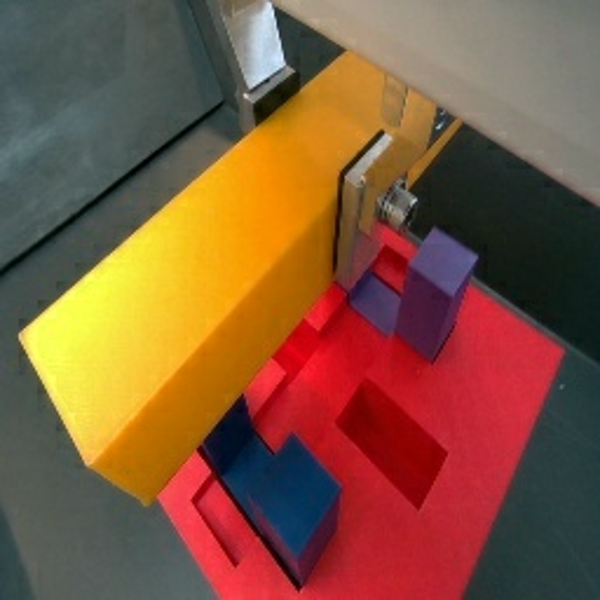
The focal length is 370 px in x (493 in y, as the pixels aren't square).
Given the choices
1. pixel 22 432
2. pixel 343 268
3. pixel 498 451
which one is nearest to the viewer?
pixel 343 268

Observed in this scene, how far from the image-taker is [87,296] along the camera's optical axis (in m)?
0.095

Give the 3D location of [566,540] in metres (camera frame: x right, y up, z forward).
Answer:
(0.180, -0.120, 0.240)

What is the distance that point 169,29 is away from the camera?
1.569ft

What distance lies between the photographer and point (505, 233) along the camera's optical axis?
30.6cm

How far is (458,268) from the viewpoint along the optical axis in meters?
0.213

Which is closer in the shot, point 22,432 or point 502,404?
point 502,404

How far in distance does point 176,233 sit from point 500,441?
21.0 centimetres

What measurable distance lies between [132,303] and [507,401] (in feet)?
0.749

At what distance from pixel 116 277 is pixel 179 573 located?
209 millimetres

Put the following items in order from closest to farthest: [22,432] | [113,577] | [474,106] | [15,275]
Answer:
[474,106], [113,577], [22,432], [15,275]

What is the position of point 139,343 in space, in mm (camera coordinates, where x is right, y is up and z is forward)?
(-38, -8, 89)

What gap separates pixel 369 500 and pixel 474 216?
214 mm

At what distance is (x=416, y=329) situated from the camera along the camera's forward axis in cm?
24.0

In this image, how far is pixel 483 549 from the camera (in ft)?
0.791

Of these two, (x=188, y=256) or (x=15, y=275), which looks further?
(x=15, y=275)

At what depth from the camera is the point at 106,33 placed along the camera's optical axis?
0.442 meters

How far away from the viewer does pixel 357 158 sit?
112mm

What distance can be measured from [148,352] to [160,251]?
24mm

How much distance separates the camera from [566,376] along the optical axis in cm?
29.3

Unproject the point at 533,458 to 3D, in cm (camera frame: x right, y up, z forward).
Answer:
(17.6, -8.7, 26.5)

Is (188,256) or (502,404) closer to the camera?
(188,256)

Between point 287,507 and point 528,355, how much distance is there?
186 mm
